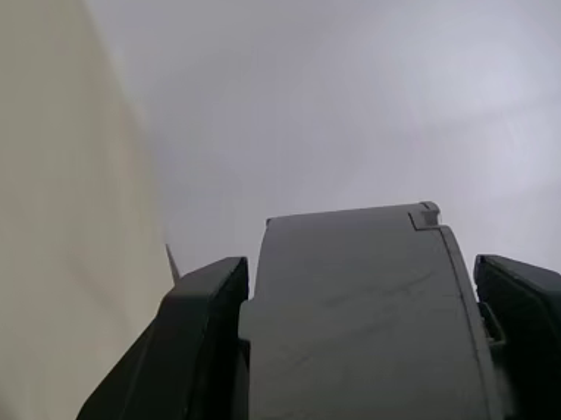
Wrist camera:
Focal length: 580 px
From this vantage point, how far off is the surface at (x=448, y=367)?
67 mm
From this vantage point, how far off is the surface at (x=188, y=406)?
62 mm
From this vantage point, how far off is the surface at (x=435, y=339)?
70 mm
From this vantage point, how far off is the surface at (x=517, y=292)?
76 mm
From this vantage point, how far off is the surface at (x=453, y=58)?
819 mm
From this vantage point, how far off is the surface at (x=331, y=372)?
68 mm
